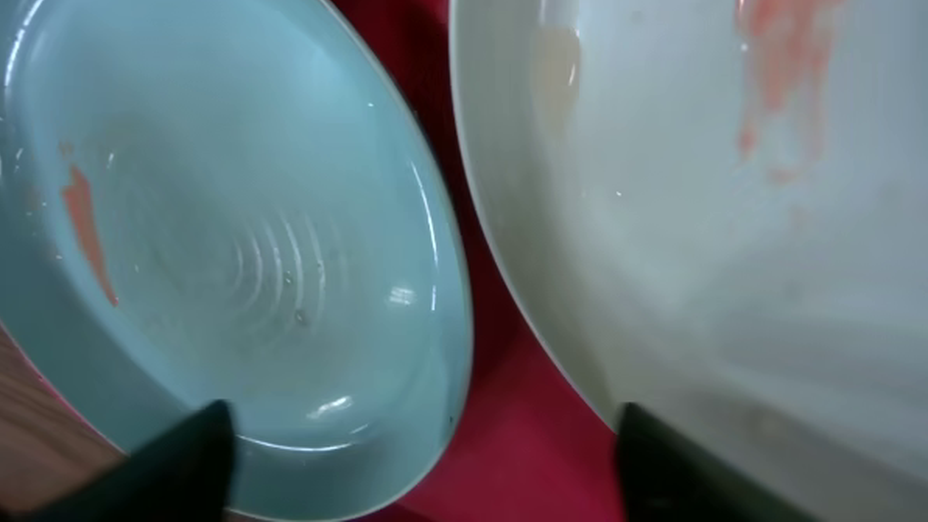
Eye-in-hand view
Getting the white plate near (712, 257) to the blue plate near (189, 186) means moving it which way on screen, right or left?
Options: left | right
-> left
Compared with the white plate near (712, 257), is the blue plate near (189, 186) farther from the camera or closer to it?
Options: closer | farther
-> farther
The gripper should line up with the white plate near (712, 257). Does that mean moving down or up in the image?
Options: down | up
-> up
